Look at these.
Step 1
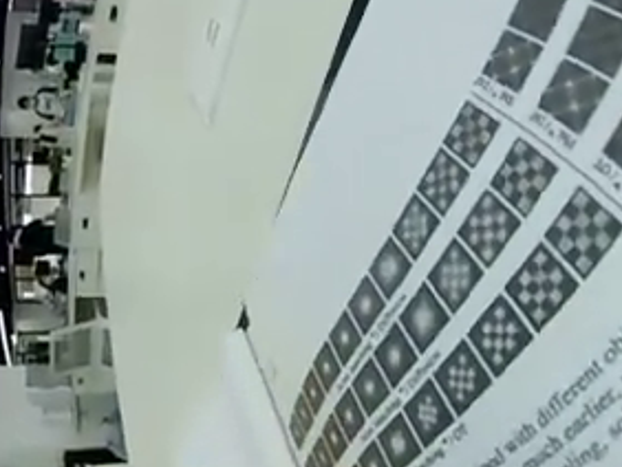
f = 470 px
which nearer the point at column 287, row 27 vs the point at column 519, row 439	point at column 519, row 439
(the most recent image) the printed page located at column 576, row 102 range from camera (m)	0.061
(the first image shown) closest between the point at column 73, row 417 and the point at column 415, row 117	point at column 415, row 117
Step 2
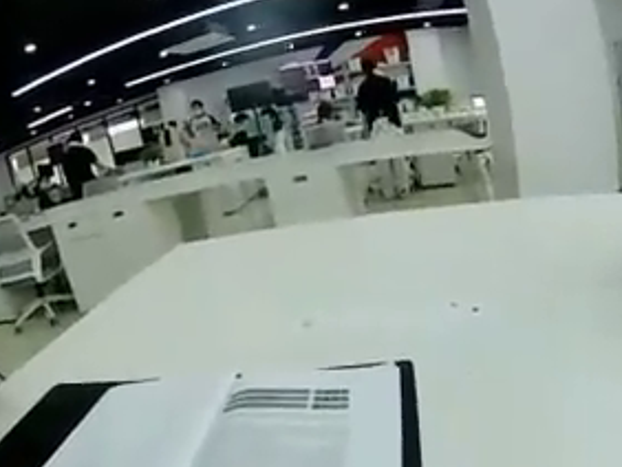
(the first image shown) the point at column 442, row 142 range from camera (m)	0.088
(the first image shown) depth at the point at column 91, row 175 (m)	2.328
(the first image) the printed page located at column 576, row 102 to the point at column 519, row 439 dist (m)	0.053
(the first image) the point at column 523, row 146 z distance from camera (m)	0.070
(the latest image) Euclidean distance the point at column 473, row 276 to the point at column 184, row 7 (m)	5.173
